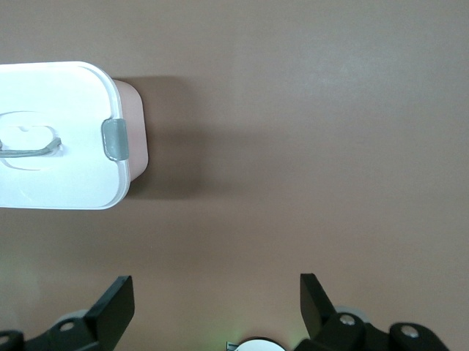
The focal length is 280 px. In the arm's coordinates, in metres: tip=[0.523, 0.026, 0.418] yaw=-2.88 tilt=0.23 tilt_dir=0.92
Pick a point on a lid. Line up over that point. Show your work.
Lid: pixel (64, 146)
Going straight down, the gripper lands at: (266, 153)
Error right in the picture: about -0.317 m
Error up in the picture: about 0.035 m
Picture right, in the arm's axes = (cos(yaw), sin(yaw)) = (cos(-2.88), sin(-2.88)) = (-0.966, -0.259)
Picture up, in the arm's axes = (-sin(yaw), cos(yaw)) = (0.259, -0.966)
Move = error right * picture right + error up * picture up = -0.317 * (-0.966, -0.259) + 0.035 * (0.259, -0.966) = (0.315, 0.048) m
Goal = tip + move = (0.523, 0.026) + (0.315, 0.048) = (0.838, 0.074) m
Length of the move = sqrt(0.315^2 + 0.048^2) = 0.319 m
Lined up before the move (within 0.02 m)? 0.319 >= 0.02, so no
